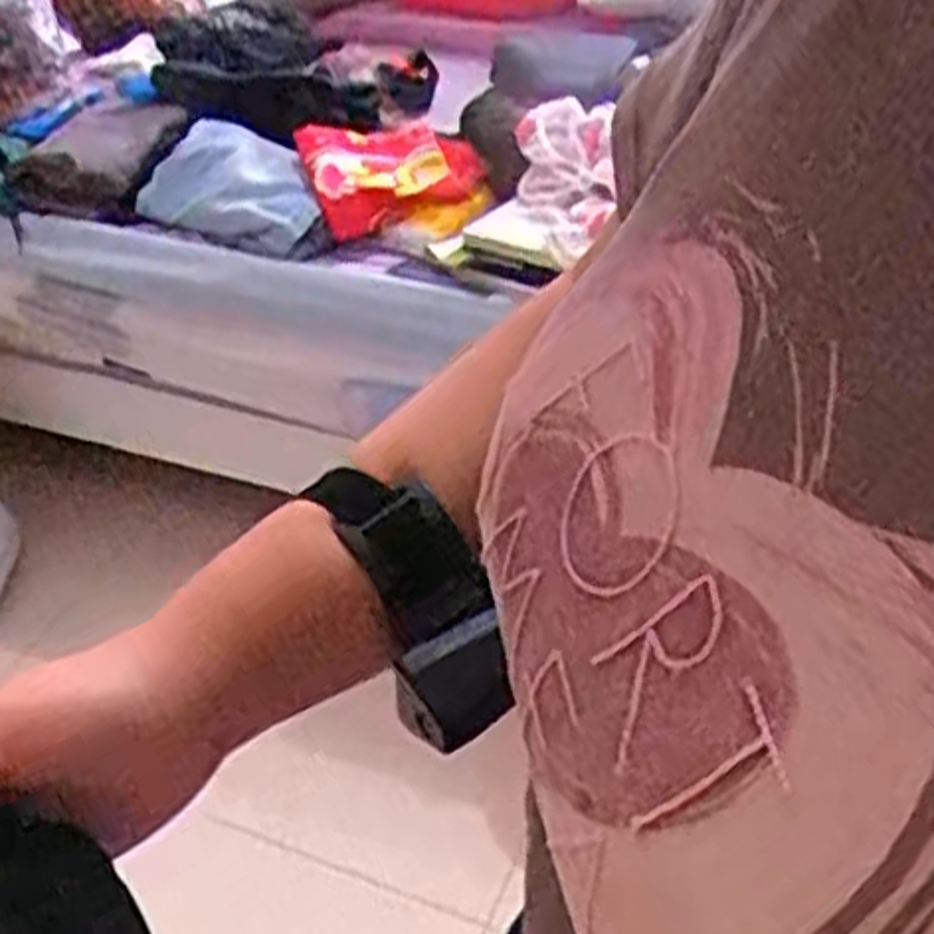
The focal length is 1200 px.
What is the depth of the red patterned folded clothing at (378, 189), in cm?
155.0
